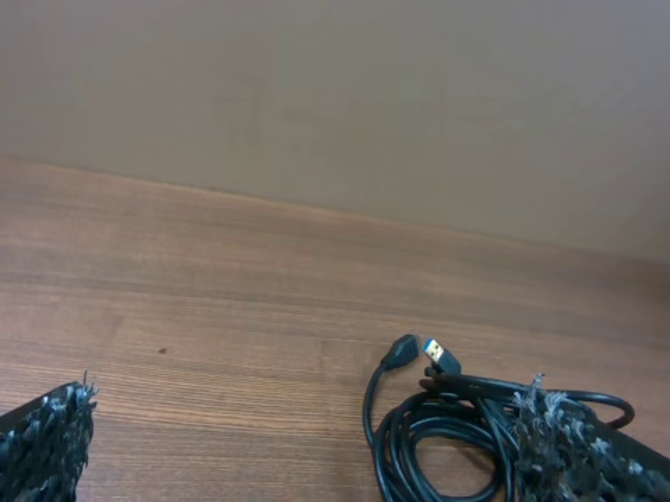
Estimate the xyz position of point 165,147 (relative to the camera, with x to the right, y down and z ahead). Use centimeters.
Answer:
(-21.7, -13.3, 56.9)

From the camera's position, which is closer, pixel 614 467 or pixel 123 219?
pixel 614 467

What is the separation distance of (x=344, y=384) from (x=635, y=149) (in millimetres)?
561

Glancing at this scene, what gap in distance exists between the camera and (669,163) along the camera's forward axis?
661 mm

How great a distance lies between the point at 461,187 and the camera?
2.111 ft

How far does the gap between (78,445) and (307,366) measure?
0.271 m

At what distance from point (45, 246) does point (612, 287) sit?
0.675 metres

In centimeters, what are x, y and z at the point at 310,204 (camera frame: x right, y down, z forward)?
(-3.5, -6.5, 62.9)

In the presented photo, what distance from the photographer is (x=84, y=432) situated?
91 millimetres

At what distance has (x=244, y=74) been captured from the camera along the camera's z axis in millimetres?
537

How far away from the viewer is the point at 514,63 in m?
0.567

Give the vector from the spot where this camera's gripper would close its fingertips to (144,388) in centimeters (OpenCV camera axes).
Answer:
(-12.2, 5.8, 20.1)

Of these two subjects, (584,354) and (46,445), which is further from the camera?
(584,354)

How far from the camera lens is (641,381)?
44.7 cm

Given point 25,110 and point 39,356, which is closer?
point 39,356

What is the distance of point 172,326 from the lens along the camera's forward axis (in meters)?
0.353

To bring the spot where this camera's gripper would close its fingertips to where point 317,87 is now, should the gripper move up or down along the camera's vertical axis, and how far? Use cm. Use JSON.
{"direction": "up", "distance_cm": 23.5}

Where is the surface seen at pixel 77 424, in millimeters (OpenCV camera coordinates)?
(-52, 35, 88)

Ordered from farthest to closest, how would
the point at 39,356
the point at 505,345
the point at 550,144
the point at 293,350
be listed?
the point at 550,144, the point at 505,345, the point at 293,350, the point at 39,356

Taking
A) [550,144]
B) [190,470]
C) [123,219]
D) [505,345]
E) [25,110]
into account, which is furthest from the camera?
[550,144]

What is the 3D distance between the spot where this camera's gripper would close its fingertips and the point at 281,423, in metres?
0.223

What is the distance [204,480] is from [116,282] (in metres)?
0.203

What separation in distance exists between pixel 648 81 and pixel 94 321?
27.39 inches

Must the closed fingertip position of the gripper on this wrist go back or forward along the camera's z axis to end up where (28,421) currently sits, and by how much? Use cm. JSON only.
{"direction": "back", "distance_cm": 2.2}

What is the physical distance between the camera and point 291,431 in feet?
0.972

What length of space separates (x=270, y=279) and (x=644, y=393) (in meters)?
0.366

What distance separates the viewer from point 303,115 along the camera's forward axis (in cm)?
56.9
